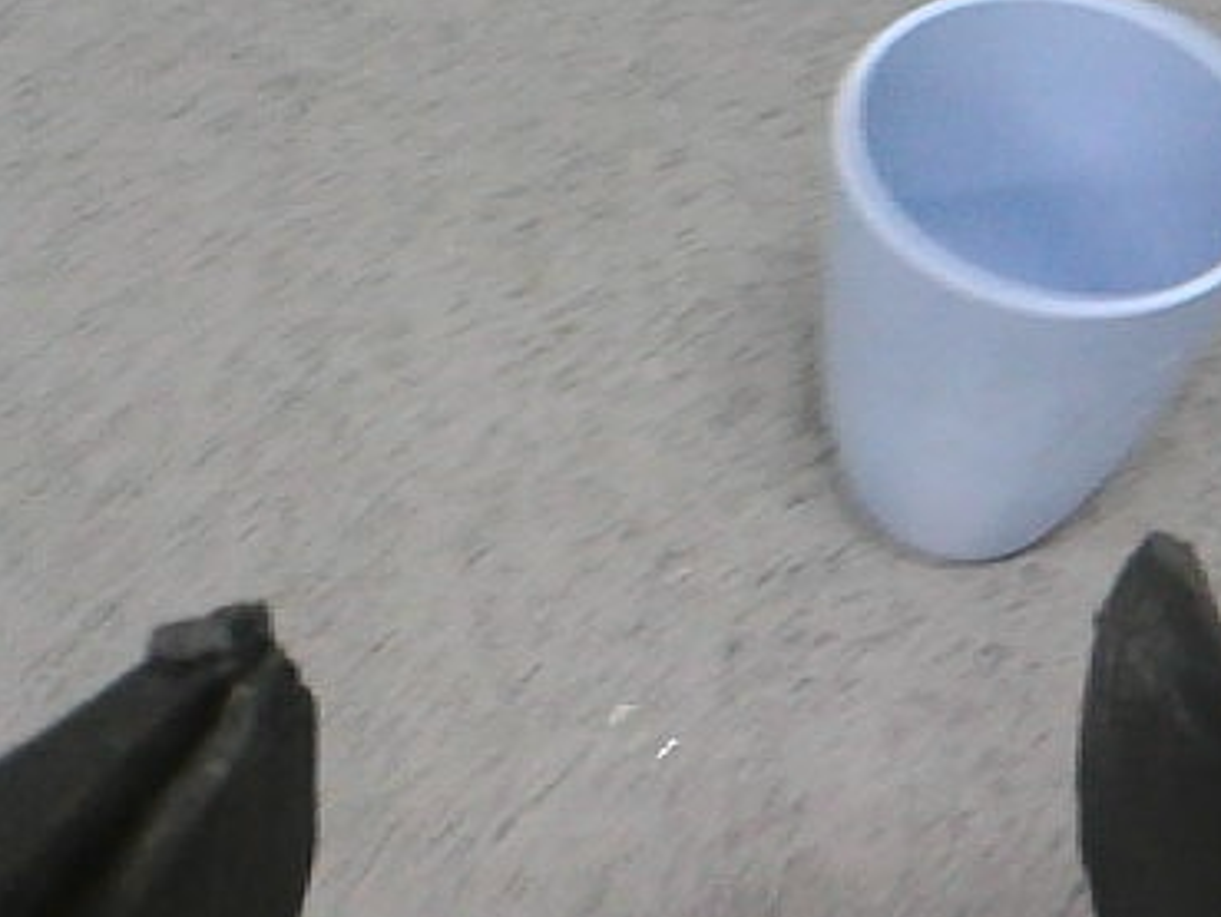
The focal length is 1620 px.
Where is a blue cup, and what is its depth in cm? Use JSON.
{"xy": [1070, 167], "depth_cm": 33.1}
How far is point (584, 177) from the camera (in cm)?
41.9
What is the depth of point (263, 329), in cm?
38.5
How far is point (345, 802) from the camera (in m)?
0.317
